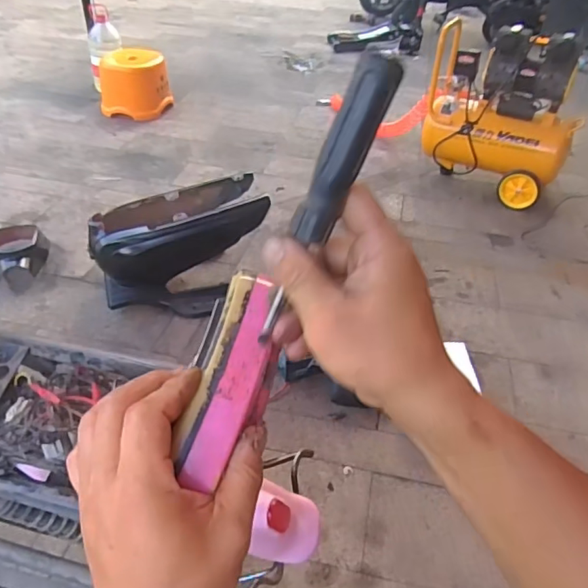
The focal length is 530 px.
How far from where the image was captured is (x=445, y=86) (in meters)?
1.701

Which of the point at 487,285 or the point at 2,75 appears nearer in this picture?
the point at 487,285

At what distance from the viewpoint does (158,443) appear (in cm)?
24.6

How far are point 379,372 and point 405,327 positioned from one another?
2.5 cm

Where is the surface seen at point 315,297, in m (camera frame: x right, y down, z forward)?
(0.011, 0.002, 0.260)

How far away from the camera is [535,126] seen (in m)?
1.607

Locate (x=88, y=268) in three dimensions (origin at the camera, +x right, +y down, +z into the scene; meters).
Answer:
(-0.559, -0.070, 1.429)

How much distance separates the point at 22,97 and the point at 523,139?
2.022 m

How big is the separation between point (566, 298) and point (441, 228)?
0.411 metres

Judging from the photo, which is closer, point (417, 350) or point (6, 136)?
point (417, 350)

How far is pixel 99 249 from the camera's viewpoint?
1.239 m

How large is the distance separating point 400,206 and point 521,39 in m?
0.578

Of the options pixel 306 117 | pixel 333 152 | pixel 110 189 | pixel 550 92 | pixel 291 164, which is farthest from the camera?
pixel 306 117

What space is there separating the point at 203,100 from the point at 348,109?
2285 mm

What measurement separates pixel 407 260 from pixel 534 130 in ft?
5.199

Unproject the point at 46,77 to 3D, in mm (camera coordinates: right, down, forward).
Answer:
(-1148, -1008, 2445)

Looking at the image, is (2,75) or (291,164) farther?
(2,75)

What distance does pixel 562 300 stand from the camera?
1.348 metres

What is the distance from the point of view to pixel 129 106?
2.107 metres

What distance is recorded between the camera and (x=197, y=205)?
138.0 centimetres

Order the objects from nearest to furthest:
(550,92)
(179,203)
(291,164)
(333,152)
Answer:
1. (333,152)
2. (179,203)
3. (550,92)
4. (291,164)

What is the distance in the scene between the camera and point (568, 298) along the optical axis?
1.358 m

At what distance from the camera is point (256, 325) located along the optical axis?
0.306 meters
